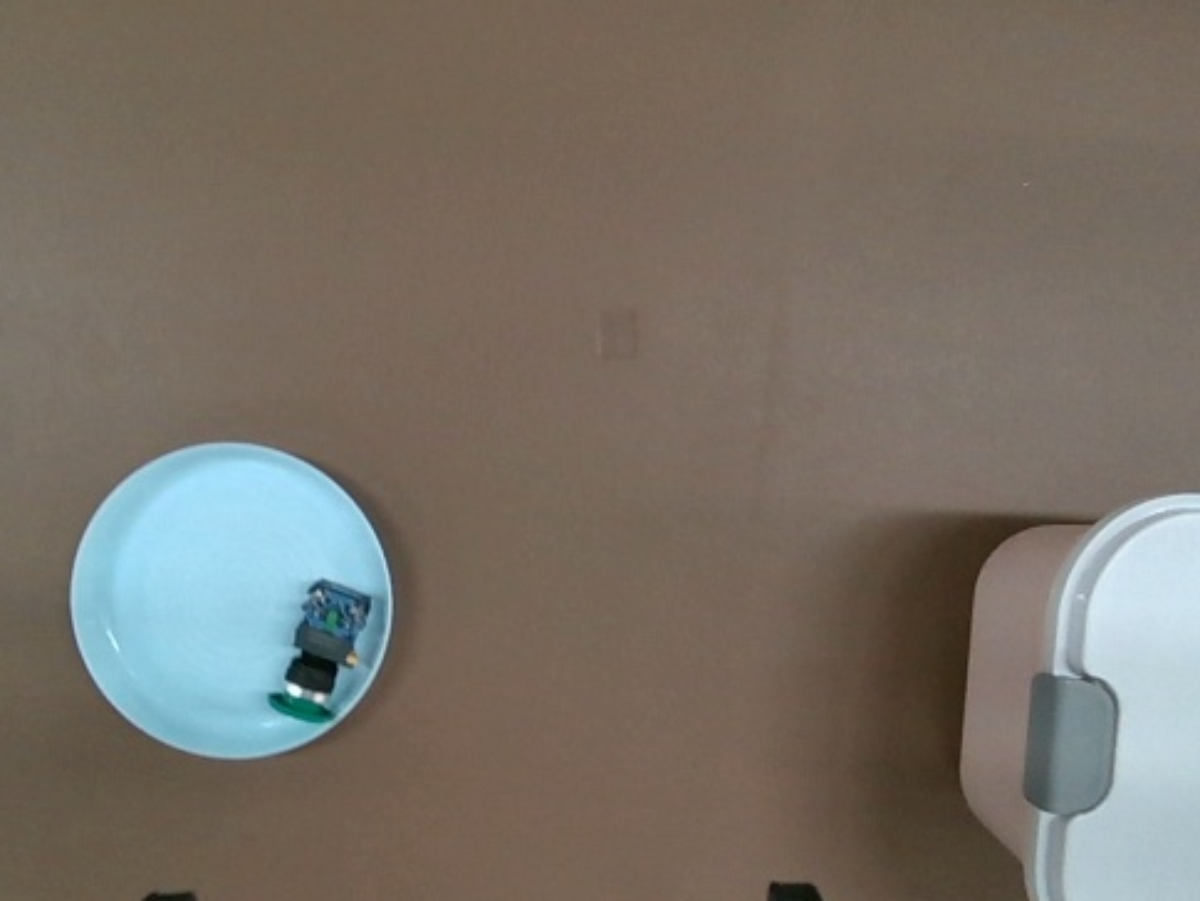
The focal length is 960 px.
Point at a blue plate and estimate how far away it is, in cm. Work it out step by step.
Position in the image: (186, 605)
Opposite edges: (70, 601), (392, 601)
Size in pixels = 392 - 70 = 322 px
Actual size ≈ 18.5 cm
Distance from the camera = focal length * actual size / size in pixels = 960 * 18.5 / 322 = 55.2 cm
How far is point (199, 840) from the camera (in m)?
0.58
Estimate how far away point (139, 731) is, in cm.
57.7
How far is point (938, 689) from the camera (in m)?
0.60
